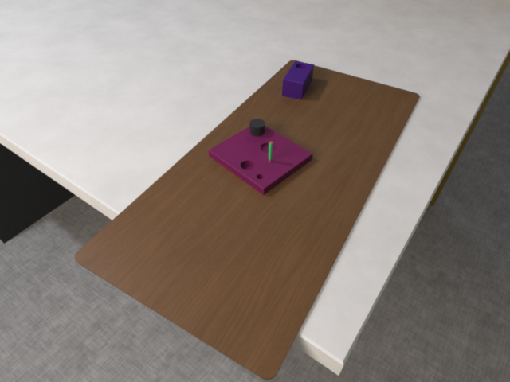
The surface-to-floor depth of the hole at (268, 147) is 0.004 m.
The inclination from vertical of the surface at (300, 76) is 90 deg.
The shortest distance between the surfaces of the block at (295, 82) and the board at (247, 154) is 0.088 m.
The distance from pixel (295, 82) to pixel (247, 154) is 0.159 m.
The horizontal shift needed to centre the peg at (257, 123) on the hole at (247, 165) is 0.066 m.
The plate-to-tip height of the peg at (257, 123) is 0.014 m.
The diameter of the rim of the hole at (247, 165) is 0.016 m.
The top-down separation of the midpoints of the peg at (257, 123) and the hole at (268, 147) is 0.035 m.
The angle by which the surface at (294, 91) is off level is 90 deg.
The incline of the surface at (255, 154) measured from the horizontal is 0 deg.
